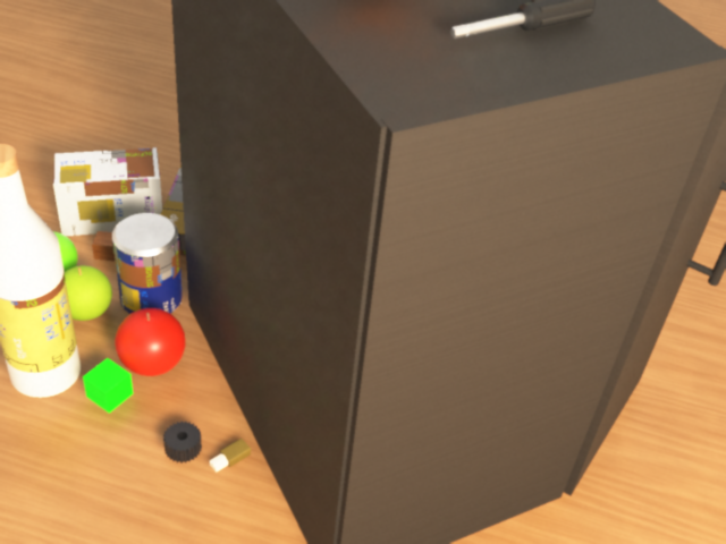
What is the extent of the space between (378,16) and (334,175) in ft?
0.371

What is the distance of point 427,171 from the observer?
59.3 centimetres

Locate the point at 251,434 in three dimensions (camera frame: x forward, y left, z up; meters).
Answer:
(1.045, 0.121, -0.176)

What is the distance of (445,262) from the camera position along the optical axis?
2.168 ft

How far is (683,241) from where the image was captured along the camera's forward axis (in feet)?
2.758

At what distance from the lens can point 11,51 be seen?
155.2 centimetres

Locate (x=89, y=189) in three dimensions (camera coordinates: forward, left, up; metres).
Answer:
(1.205, 0.341, 0.102)

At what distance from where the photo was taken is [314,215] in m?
0.699

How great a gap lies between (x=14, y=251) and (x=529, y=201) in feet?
1.703

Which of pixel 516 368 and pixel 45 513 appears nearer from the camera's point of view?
pixel 516 368

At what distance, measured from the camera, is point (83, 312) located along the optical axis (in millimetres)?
1112

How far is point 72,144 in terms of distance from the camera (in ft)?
4.556

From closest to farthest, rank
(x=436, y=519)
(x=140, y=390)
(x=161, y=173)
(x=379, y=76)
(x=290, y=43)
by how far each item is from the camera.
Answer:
(x=379, y=76), (x=290, y=43), (x=436, y=519), (x=140, y=390), (x=161, y=173)

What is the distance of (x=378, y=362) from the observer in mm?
703

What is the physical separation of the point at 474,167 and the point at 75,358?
61.7 centimetres

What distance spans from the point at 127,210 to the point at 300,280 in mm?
542

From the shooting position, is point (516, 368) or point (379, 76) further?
point (516, 368)
